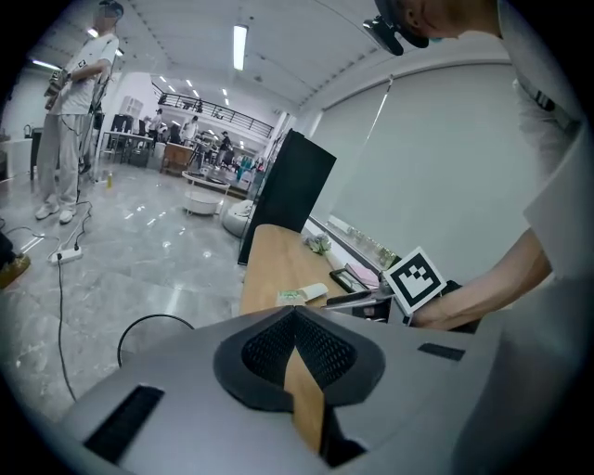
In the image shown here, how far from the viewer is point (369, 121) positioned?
1200mm

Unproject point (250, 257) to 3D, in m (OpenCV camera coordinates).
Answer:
(-0.147, 0.065, 0.454)

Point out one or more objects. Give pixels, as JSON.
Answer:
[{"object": "black round trash bin", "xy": [139, 326]}]

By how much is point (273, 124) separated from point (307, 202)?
4.71 m

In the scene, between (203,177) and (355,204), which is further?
(203,177)

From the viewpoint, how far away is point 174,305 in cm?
54.2

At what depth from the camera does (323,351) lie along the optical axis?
7.1 cm

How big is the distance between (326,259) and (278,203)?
50.4cm

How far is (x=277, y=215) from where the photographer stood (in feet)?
3.25

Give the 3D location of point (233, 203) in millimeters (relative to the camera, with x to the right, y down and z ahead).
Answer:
(-1218, -691, 2650)

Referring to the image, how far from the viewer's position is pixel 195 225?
1.30m

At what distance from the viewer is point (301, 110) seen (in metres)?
2.93

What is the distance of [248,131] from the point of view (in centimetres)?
383.6

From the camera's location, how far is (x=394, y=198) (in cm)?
89.9

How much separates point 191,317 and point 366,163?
5.808 feet

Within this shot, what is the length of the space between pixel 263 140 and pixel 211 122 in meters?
1.83

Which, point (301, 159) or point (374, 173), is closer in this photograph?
point (301, 159)

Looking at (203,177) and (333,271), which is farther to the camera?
(203,177)
